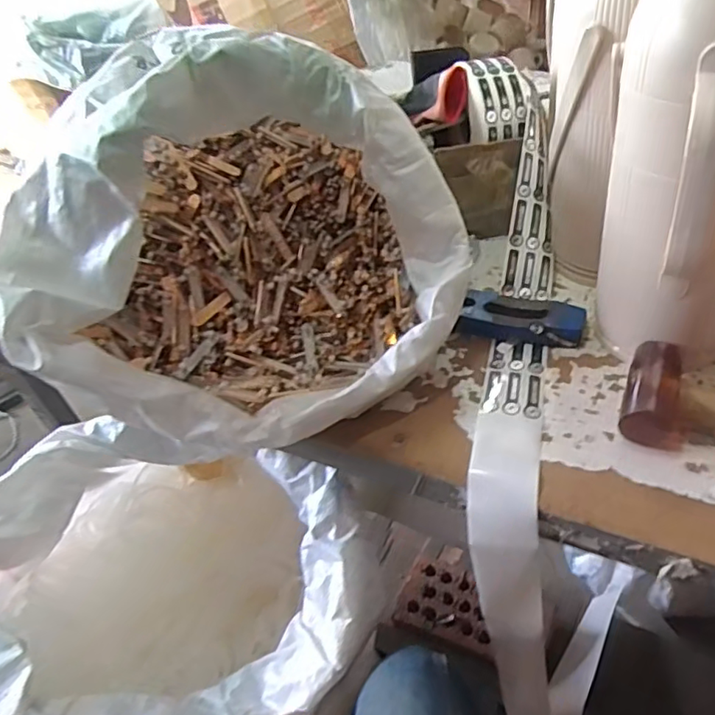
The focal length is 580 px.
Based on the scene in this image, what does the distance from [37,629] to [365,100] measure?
2.038 ft

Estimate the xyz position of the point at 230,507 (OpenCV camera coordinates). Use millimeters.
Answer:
(-142, 179, 736)

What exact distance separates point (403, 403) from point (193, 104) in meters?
0.313

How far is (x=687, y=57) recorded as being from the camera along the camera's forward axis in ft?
1.191

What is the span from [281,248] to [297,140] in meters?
0.138

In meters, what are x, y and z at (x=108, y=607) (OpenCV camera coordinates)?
(-0.258, 0.269, 0.690)

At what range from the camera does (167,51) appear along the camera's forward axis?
1.987ft

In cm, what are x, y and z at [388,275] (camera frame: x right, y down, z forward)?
(3.8, -8.8, 62.1)

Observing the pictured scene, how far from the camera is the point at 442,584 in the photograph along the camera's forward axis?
3.080ft

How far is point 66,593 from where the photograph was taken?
2.242 ft

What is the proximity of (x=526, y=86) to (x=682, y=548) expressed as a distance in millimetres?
546

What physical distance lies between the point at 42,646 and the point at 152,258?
413 mm

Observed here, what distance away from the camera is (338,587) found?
0.574 metres

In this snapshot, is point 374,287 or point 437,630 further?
point 437,630

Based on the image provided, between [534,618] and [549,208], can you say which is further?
[549,208]

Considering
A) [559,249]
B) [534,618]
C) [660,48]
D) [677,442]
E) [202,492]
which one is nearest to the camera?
[660,48]

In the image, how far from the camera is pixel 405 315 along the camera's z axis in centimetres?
58.0

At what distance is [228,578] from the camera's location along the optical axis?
71.2 centimetres

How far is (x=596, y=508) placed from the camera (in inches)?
16.87

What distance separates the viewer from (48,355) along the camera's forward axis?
0.501m

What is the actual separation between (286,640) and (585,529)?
335 millimetres

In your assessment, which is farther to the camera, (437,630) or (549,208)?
(437,630)

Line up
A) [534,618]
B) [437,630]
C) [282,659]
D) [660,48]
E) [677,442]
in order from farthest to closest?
[437,630] > [282,659] > [534,618] > [677,442] > [660,48]
